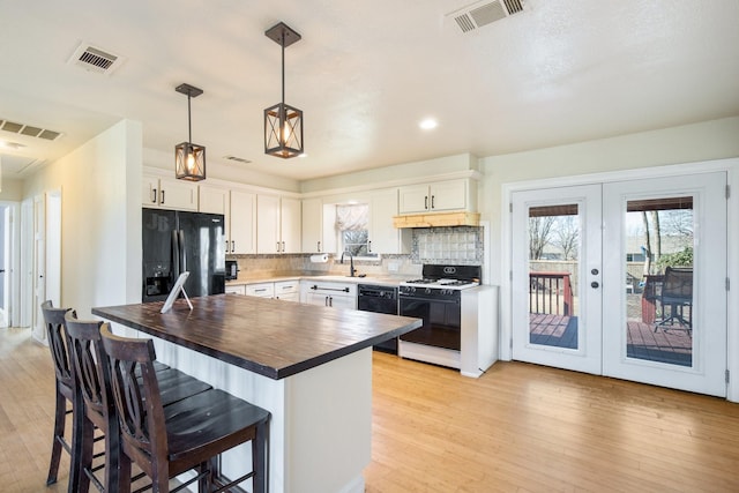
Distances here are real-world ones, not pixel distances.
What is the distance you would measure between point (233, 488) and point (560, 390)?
2.94 metres

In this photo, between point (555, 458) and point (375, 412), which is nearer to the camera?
point (555, 458)

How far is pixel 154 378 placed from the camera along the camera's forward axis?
1262 millimetres

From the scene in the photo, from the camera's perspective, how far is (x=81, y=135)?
366cm

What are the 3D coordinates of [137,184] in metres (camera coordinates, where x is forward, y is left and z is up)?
(3.27, 2.04, 0.55)

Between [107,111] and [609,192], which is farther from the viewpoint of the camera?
[609,192]

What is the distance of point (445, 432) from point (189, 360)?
181 centimetres

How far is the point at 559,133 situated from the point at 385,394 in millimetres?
2972

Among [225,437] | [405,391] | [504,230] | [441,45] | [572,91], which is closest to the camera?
[225,437]

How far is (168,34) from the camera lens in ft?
6.41

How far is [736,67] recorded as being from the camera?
2.31 m

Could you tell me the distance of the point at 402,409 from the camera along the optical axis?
121 inches

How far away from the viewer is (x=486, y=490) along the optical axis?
6.74ft

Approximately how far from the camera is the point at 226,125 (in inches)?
133

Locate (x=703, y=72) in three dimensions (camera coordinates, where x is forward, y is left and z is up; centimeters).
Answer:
(237, -214, 112)

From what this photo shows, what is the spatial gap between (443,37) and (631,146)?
106 inches

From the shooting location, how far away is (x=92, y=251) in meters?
3.73

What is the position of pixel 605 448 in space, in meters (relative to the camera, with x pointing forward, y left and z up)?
(2.46, -1.57, -1.35)

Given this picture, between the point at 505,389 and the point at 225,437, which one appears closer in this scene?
the point at 225,437

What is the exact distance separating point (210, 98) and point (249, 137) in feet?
3.26

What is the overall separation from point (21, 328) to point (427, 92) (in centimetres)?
714

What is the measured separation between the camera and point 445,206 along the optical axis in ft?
14.5

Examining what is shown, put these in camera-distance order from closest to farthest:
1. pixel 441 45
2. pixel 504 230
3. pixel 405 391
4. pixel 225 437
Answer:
pixel 225 437 → pixel 441 45 → pixel 405 391 → pixel 504 230
